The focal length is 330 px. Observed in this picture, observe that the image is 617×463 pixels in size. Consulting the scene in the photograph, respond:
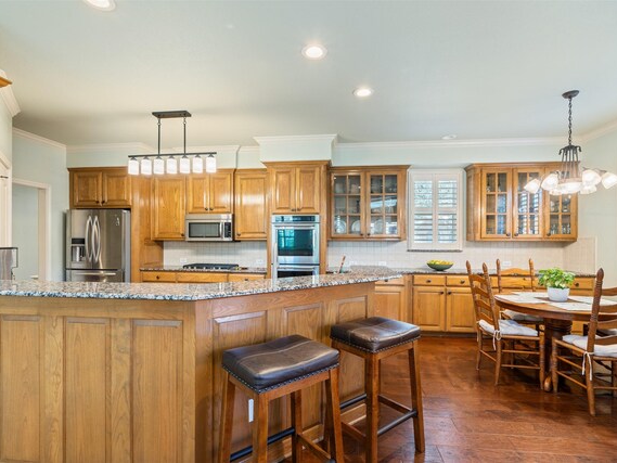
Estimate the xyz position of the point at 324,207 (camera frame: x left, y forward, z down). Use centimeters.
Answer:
(-21, 422, -31)

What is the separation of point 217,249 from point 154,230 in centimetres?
95

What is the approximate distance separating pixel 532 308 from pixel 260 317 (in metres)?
2.33

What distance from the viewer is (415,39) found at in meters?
2.16

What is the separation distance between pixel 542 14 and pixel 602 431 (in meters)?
2.74

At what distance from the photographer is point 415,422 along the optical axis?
2.01 meters

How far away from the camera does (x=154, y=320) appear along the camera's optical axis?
5.31ft

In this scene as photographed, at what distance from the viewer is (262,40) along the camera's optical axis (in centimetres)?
218

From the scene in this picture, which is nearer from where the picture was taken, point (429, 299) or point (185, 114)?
point (185, 114)

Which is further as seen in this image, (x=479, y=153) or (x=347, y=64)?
(x=479, y=153)

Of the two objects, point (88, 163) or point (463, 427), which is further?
point (88, 163)

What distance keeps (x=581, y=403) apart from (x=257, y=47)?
3.69 m

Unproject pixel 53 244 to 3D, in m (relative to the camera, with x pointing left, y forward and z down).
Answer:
(3.54, 4.54, 0.18)

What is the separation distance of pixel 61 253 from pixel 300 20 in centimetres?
463

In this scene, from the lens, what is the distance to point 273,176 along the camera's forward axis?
14.2ft

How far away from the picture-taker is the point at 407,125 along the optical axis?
151 inches

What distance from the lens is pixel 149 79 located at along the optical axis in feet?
9.00

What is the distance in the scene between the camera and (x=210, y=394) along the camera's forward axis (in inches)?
64.9

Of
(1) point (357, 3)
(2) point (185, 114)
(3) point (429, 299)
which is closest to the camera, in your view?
(1) point (357, 3)

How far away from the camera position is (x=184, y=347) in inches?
62.7

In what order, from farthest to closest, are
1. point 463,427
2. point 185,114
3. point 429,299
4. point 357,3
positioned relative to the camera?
point 429,299 → point 185,114 → point 463,427 → point 357,3

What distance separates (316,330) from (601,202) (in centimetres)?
411

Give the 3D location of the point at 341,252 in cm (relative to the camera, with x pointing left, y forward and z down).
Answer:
(-49, 494, 31)
